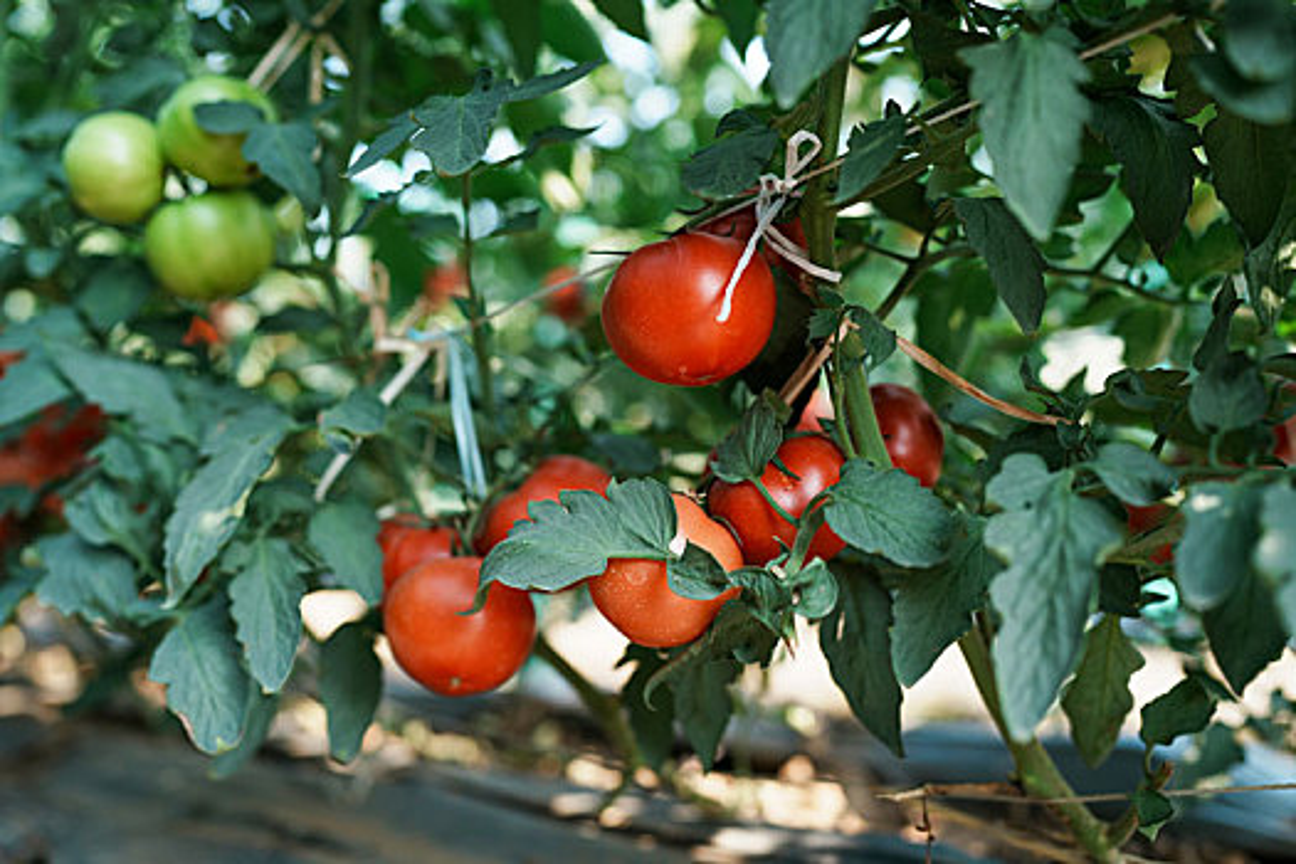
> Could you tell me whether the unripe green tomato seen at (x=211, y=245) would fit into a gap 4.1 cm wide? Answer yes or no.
no
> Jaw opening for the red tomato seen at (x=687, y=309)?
6.8 cm
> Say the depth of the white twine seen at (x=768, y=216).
Estimated at 54.6 cm.
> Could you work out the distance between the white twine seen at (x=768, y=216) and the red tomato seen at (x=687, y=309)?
I get 4.9 cm.
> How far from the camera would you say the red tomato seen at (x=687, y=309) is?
I'd say 54.4 cm.
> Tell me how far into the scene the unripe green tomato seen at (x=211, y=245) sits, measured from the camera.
Close to 83.3 cm.
